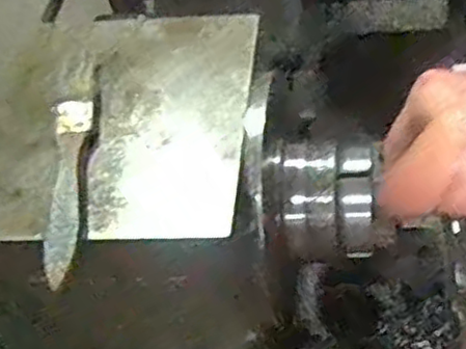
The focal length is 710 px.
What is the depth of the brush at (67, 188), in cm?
35.5
